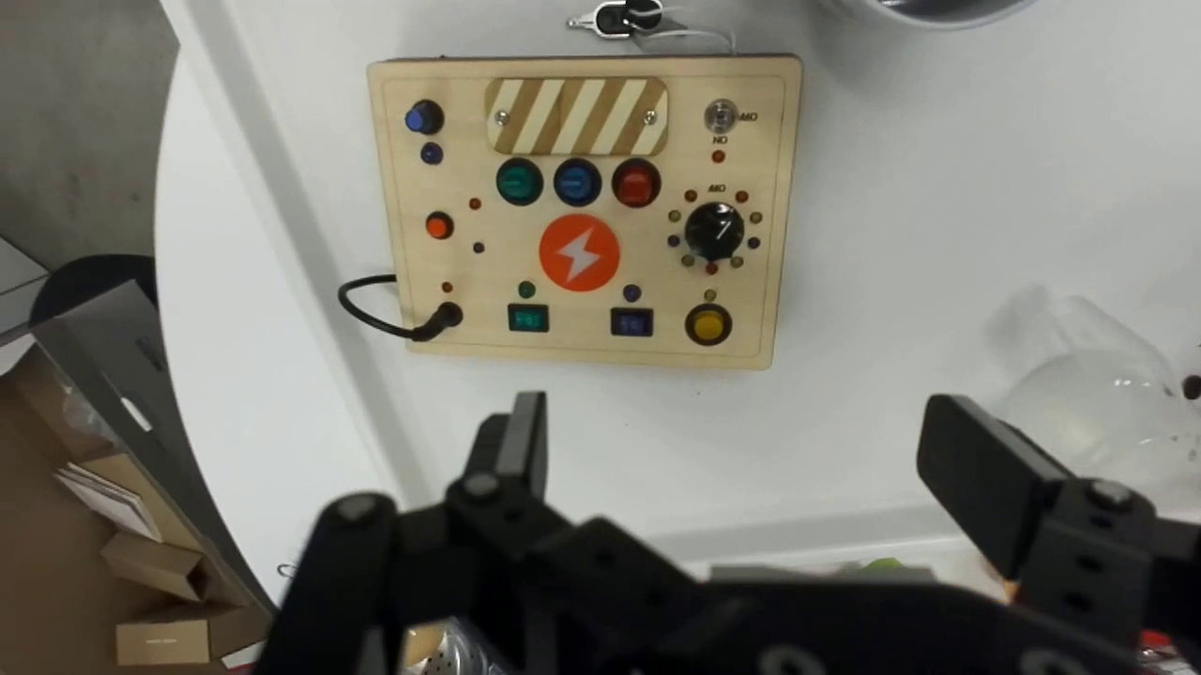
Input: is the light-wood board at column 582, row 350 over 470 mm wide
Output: nope
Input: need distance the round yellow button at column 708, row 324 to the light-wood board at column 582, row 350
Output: 67 mm
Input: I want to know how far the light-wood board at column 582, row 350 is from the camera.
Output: 359 mm
